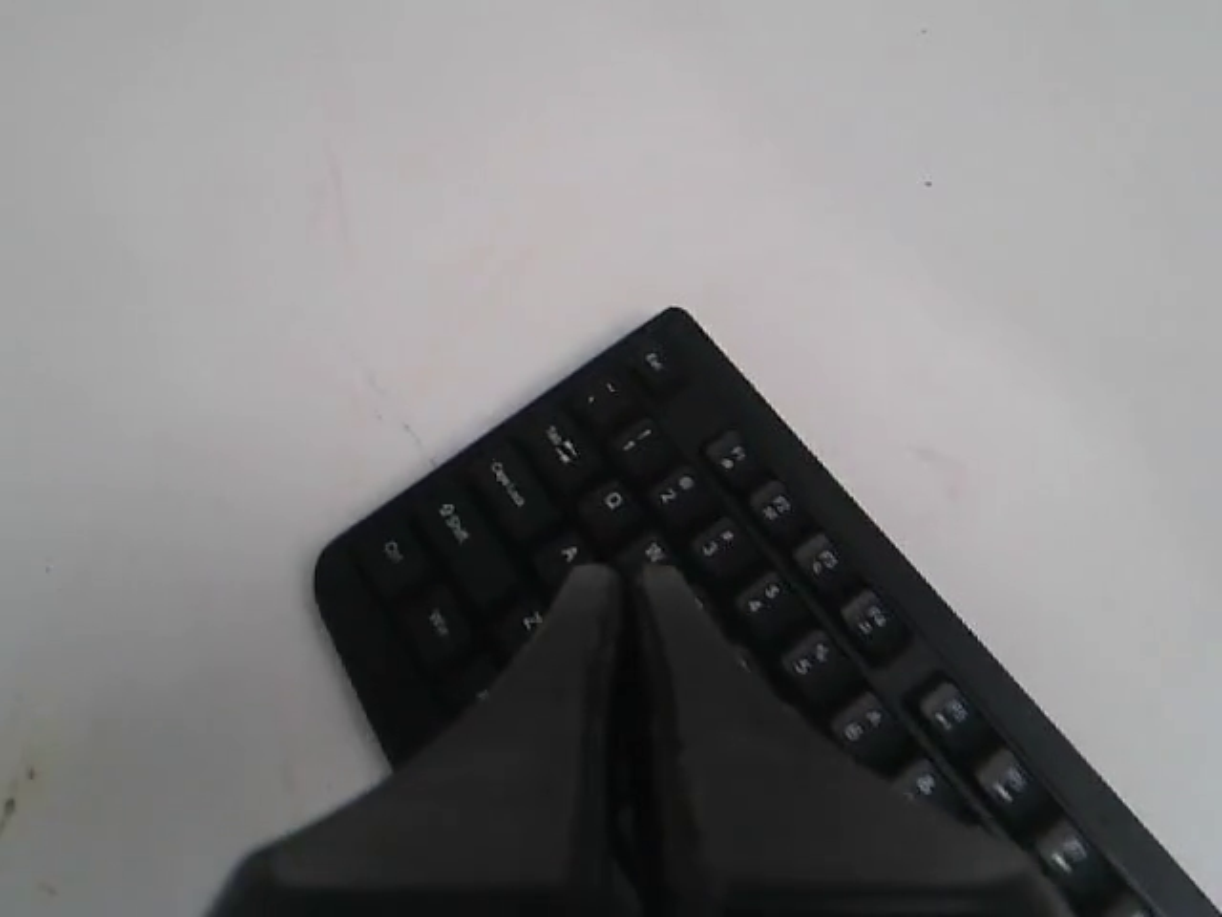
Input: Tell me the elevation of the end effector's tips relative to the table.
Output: about 15.3 cm
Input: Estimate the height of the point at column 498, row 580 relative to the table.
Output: about 2.0 cm
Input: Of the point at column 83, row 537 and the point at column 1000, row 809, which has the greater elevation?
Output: the point at column 1000, row 809
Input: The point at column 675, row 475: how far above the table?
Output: about 2.2 cm
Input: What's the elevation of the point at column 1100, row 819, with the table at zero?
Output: about 2.5 cm
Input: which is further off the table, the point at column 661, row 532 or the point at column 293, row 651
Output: the point at column 661, row 532
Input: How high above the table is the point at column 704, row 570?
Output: about 2.2 cm
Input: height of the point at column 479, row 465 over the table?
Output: about 2.0 cm
